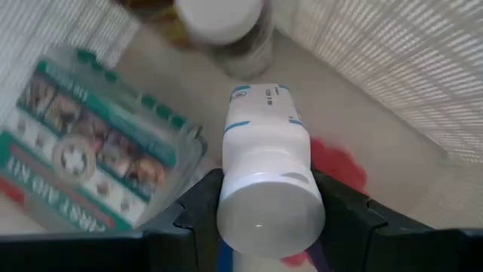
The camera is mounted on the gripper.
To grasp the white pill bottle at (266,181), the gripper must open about 0.036 metres.
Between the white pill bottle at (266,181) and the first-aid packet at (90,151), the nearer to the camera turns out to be the white pill bottle.
